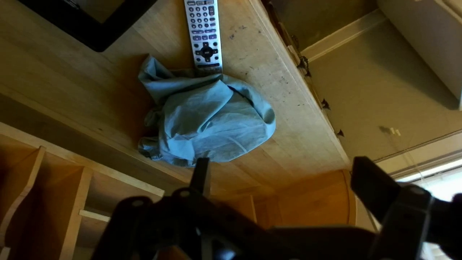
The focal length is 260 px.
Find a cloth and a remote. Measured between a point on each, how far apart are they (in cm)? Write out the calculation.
Cloth: pixel (216, 119), depth ≈ 48.0 cm
Remote: pixel (206, 36), depth ≈ 44.0 cm
Difference in the image plane ≈ 13.6 cm
Depth difference = 48.0 - 44.0 = 4.0 cm
Distance = √(difference in the image plane² + depth difference²) = √(13.6² + 4.0²) = 14.2 cm
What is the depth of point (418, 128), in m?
0.960
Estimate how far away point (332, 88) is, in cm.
125.0
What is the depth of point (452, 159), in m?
0.870
